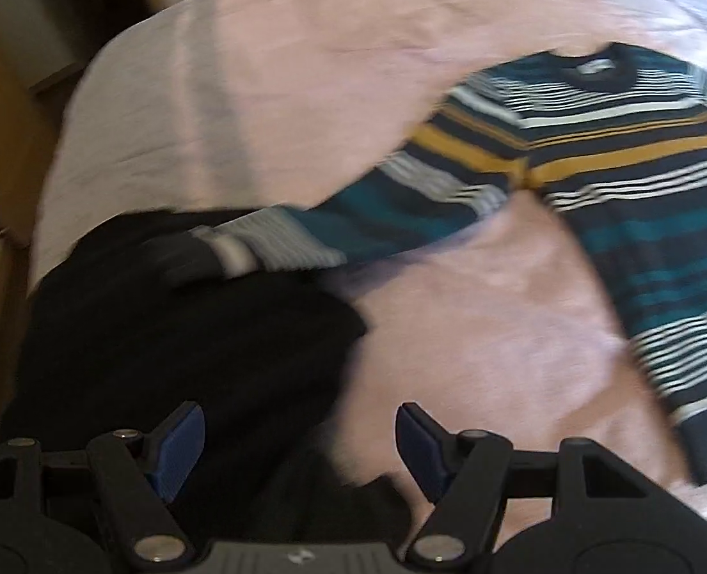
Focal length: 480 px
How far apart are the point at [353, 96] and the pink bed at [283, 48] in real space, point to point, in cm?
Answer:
24.6 cm
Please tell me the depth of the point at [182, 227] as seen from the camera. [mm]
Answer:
484 mm
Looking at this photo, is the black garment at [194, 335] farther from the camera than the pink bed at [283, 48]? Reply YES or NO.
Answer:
NO
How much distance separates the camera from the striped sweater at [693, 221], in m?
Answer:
0.417 m
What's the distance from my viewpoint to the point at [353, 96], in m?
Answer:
0.675 m
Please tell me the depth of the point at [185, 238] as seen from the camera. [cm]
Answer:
41.0 cm
